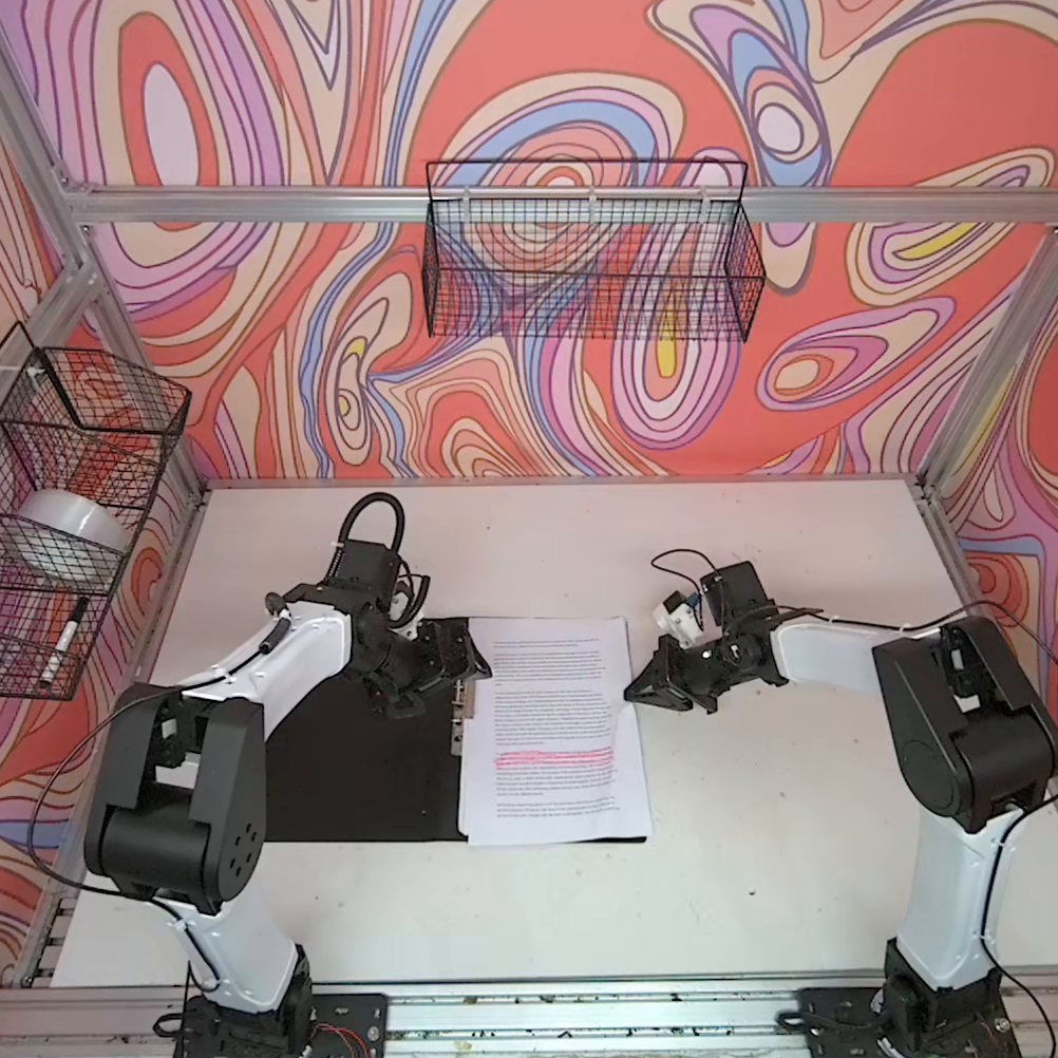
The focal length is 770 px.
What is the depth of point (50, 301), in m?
0.90
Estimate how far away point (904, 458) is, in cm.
127.5
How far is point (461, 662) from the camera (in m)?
0.83
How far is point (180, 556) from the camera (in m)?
1.20
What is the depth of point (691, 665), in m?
0.89
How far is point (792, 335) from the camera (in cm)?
109.7
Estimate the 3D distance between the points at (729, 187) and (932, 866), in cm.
76.9
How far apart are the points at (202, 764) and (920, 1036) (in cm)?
63.8
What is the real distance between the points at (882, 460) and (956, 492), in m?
0.12
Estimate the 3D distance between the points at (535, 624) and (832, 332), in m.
0.58
